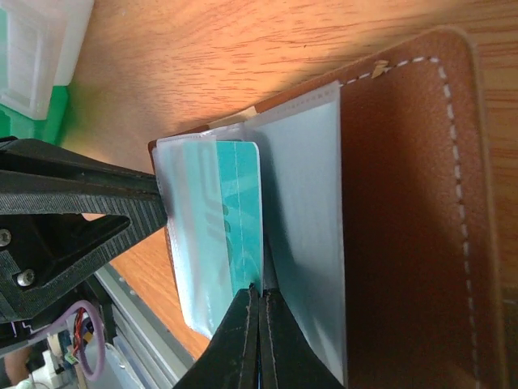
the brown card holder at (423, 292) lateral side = right
